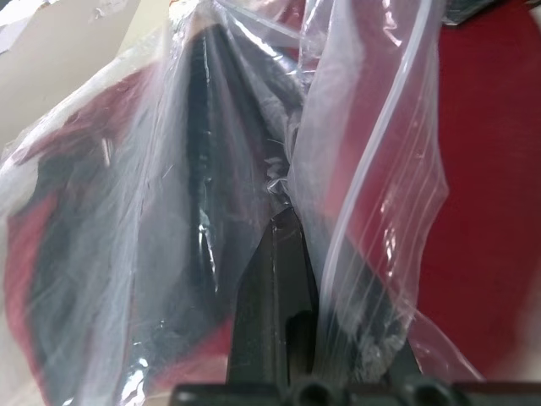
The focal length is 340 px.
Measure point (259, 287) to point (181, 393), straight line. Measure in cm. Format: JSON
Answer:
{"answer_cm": 2.2}
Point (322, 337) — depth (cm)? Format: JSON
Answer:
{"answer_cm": 6.3}
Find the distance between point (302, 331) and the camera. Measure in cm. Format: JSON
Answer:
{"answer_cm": 6.2}
